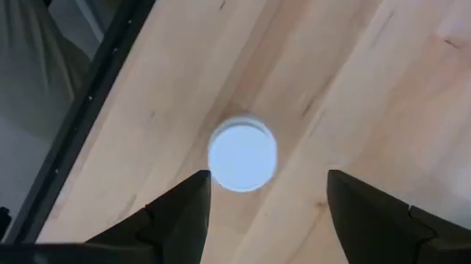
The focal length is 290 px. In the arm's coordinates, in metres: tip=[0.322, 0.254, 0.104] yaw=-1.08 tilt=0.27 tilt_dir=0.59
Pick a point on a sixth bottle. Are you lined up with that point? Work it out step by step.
Sixth bottle: pixel (243, 155)
Where the gripper would land: (270, 164)
Offset right in the image ≈ -0.014 m
Offset up in the image ≈ 0.004 m
Image right, in the arm's axes = (cos(yaw), sin(yaw)) = (cos(-1.08), sin(-1.08)) = (0.471, -0.882)
Image up, in the arm's axes = (-sin(yaw), cos(yaw)) = (0.882, 0.471)
Move = offset right × image right + offset up × image up = -0.014 × (0.471, -0.882) + 0.004 × (0.882, 0.471) = (-0.003, 0.014) m
Goal = tip + move = (0.322, 0.254) + (-0.003, 0.014) = (0.319, 0.268) m
Distance to move = √((-0.003)² + 0.014²) = 0.014 m
Lined up (within 0.02 m)? 0.014 < 0.02, so yes
